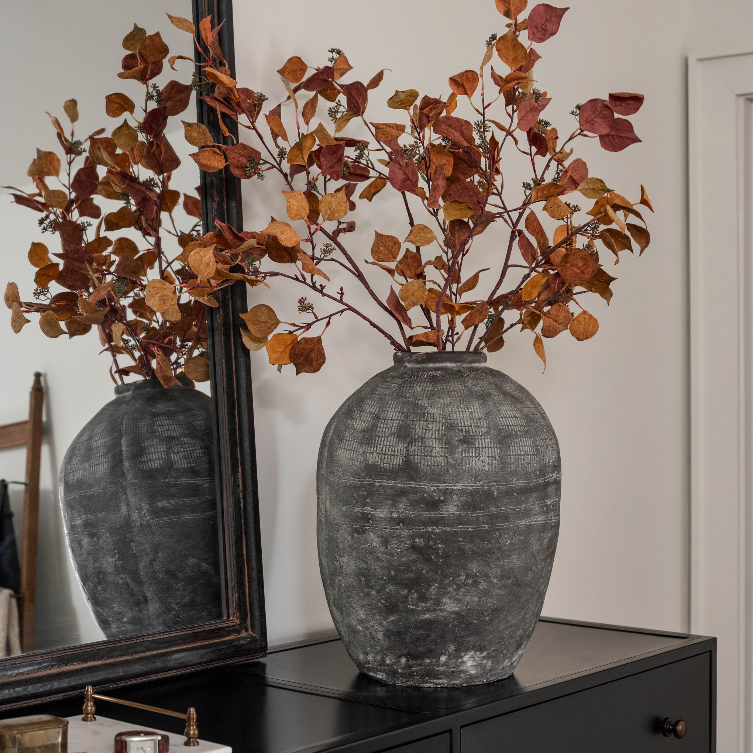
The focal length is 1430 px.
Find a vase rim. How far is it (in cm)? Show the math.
Pixel: (439, 359)
Endpoints: (393, 358), (485, 359)
Span in pixels = √((485 - 393)² + (359 - 358)²) = 92 px
Real span ≈ 12.2 cm
Distance = focal length × real span / span in pixels = 1430 × 12.2 / 92 = 189.6 cm
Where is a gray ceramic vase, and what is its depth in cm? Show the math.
Pixel: (437, 520)
Endpoints: (430, 685), (446, 353)
Span in pixels = √((446 - 430)² + (685 - 353)²) = 332 px
Real span ≈ 41.4 cm
Distance = focal length × real span / span in pixels = 1430 × 41.4 / 332 = 178.3 cm
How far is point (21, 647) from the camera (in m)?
1.713
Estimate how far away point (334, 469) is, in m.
1.819
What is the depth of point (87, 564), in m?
1.791
